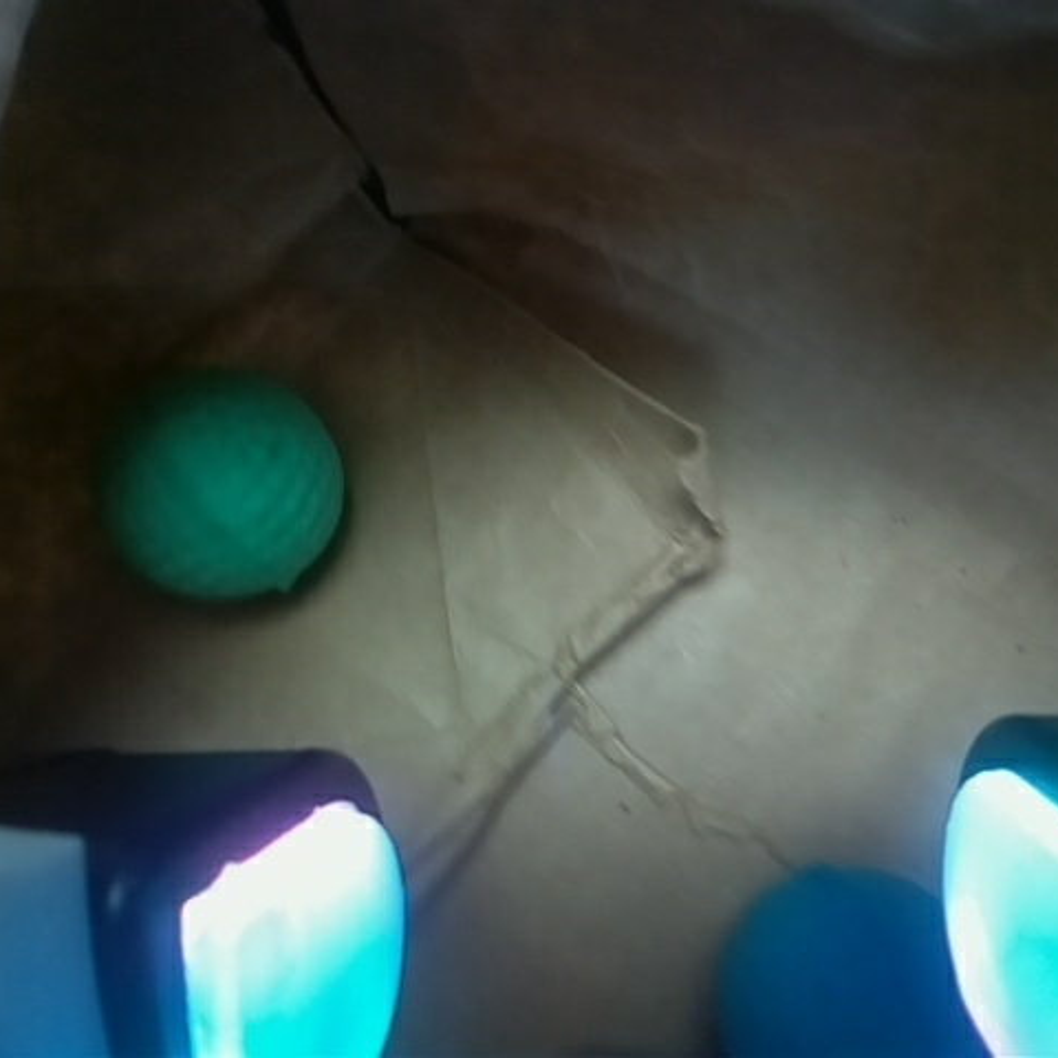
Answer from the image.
Planning a pinch grasp: is the green ball located at (223, 488) narrower than the 3 in finger gap? (Y/N)

Y

What's the 3D distance the green ball located at (223, 488) to the blue ball located at (832, 964)?

4.9 in

